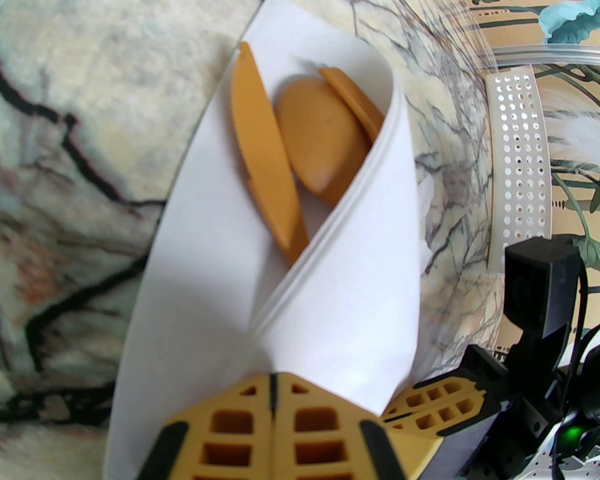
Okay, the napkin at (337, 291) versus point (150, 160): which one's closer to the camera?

point (150, 160)

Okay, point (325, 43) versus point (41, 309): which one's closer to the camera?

point (41, 309)

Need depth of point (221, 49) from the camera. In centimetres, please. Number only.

8

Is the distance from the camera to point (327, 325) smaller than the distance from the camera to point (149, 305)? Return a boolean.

false

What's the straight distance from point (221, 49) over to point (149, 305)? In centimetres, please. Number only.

7

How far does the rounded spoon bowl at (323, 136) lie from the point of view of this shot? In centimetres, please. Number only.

8

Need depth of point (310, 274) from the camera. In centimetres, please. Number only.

9

